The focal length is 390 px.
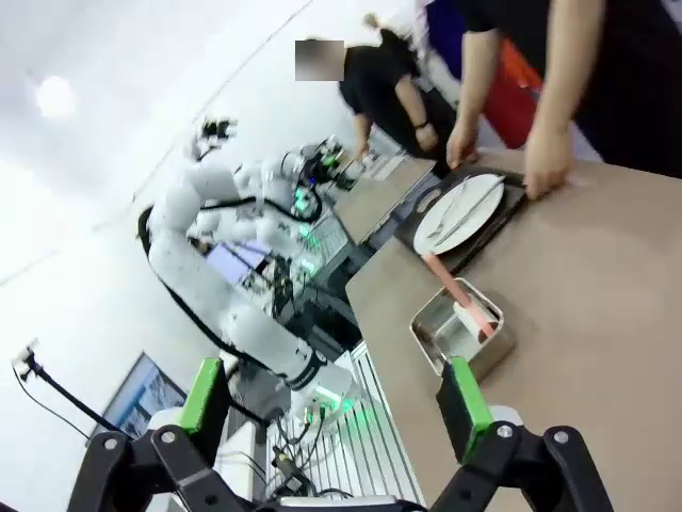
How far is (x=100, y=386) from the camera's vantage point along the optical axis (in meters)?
2.52

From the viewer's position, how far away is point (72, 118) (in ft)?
12.34

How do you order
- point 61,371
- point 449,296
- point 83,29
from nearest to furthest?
point 449,296 → point 61,371 → point 83,29

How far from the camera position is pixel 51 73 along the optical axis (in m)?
3.42

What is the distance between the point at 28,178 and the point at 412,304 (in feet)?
15.66

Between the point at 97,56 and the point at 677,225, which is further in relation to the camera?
the point at 97,56

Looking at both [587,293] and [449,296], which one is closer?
[587,293]

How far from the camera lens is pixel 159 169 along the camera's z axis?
4.29 meters

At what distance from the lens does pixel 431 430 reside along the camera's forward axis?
0.53 metres

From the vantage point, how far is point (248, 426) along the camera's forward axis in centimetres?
127.2

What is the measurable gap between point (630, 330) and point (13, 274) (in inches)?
147.34

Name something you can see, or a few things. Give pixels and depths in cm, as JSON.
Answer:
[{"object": "plate", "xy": [460, 211], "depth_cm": 88.2}]

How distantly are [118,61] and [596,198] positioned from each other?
498.4cm

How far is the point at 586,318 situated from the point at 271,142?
4469mm

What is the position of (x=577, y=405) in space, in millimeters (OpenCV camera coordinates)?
(273, 165, 372)

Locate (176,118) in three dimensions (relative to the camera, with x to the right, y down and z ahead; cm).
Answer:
(-198.6, -173.0, 411.4)

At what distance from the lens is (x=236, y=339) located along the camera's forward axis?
2.889ft

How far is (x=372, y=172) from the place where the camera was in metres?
2.44
